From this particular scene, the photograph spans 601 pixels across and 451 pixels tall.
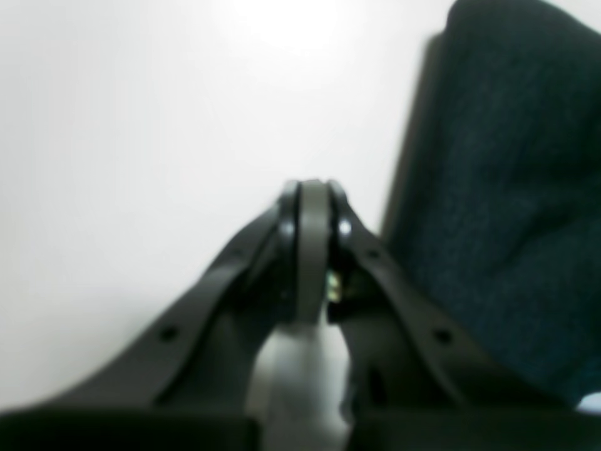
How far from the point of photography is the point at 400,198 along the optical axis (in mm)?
133

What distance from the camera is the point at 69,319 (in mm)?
126

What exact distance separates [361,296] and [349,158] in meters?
0.060

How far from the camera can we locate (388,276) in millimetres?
79

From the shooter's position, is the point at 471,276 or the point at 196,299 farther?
the point at 471,276

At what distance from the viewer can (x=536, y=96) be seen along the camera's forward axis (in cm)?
12.4

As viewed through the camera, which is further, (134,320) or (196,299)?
(134,320)

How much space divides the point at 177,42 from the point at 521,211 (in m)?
0.143

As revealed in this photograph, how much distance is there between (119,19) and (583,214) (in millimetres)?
193

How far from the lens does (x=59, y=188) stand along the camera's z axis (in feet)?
0.375

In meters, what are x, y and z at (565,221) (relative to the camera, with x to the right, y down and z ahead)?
(0.114, -0.002, 0.144)

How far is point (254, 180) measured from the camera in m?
0.124

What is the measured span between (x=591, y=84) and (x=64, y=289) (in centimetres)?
21.0

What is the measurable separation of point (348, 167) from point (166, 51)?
72mm

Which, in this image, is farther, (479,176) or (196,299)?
(479,176)

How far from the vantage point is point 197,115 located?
0.380 feet

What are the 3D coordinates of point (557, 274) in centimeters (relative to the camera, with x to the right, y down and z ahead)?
(11.1, 2.1, 14.4)

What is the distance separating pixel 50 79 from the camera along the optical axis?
10.6cm

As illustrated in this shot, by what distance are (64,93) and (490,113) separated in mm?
144

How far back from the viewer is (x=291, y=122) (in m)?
0.121

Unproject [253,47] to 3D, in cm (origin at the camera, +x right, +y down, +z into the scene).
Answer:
(-1.5, -5.9, 11.4)
